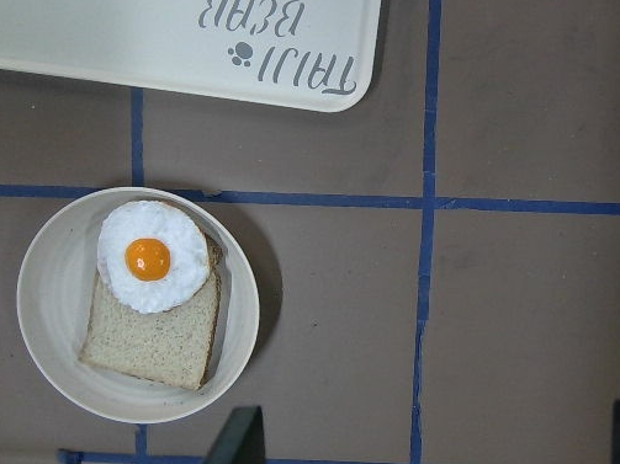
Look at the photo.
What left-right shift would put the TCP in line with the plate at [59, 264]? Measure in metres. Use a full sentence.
To line the gripper up with the plate at [59, 264], it needs to move 0.291m left.
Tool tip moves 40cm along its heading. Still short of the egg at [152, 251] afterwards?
nope
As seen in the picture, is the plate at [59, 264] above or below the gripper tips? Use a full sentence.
In the picture, the plate at [59, 264] is above the gripper tips.
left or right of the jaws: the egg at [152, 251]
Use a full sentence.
Horizontally, the egg at [152, 251] is offset from the gripper to the left.
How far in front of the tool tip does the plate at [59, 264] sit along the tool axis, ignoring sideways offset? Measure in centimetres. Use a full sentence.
In the gripper's forward direction, the gap from the tips to the plate at [59, 264] measures 31.8cm.
